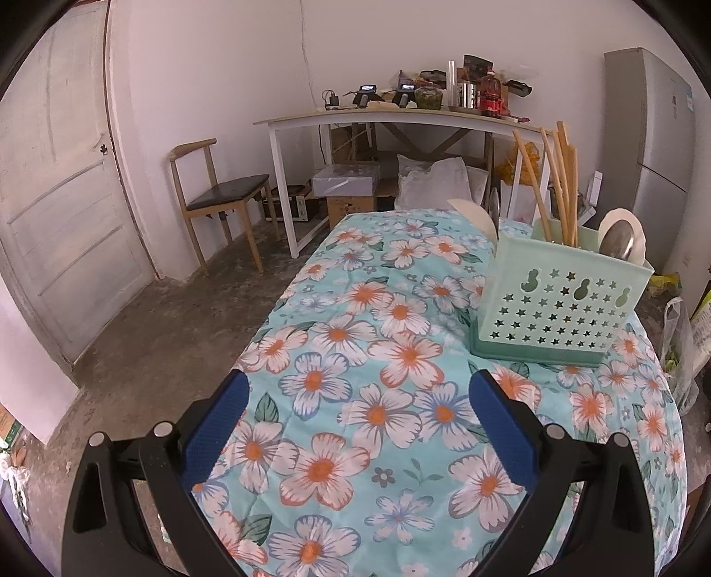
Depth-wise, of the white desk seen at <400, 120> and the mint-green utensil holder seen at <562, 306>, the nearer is the mint-green utensil holder.
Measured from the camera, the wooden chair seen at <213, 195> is 45 inches away.
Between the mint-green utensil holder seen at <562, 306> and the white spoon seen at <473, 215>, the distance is 5 inches.
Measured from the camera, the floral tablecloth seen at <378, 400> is 9 inches away.
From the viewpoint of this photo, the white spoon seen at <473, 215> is 8 inches away.
